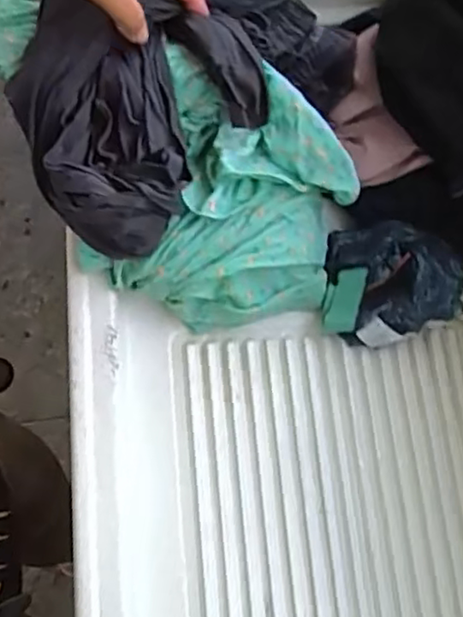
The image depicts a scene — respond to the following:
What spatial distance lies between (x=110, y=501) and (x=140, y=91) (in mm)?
313

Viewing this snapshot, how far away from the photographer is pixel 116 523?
0.49 m

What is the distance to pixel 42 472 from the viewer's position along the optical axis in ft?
2.59

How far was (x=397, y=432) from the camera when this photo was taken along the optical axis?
546mm

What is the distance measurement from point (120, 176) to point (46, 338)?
92.3cm

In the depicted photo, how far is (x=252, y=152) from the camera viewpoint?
529mm

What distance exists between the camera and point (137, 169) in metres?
0.49

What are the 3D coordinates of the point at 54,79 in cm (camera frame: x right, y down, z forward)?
(-13.1, -17.2, 50.3)

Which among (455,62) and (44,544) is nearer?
(455,62)

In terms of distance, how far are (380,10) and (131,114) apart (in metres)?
0.26

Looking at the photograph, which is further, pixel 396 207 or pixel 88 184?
pixel 396 207

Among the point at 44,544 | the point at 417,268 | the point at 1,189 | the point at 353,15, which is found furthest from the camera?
the point at 1,189

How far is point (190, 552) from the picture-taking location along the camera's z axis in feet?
1.64

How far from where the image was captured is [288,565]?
50.6 cm

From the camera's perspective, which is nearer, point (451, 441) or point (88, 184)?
point (88, 184)

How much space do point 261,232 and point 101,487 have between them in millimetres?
235

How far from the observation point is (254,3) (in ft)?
1.76

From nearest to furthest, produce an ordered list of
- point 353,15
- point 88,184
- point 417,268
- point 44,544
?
point 88,184 → point 417,268 → point 353,15 → point 44,544

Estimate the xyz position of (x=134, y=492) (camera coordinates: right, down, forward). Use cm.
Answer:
(-7.5, 14.4, 50.2)

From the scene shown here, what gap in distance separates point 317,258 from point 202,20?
0.20 meters

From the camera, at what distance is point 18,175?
146.4 cm

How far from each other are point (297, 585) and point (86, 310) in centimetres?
28.2

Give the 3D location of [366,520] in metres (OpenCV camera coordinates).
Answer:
(0.113, 0.178, 0.517)
